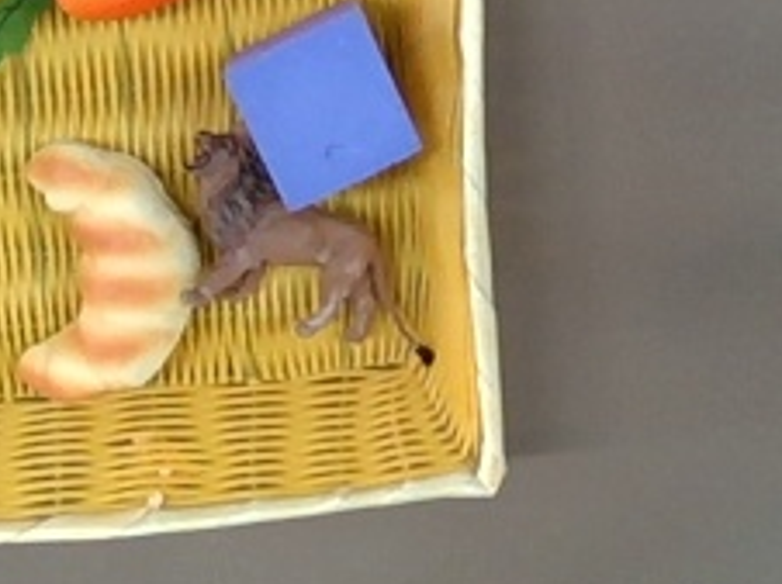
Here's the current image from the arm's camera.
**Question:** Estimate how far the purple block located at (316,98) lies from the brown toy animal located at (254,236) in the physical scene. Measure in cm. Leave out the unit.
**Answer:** 7.3

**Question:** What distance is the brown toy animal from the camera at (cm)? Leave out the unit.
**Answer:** 56.1

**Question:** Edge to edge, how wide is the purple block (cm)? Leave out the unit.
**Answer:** 5.9

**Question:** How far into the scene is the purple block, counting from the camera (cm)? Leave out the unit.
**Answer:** 52.4

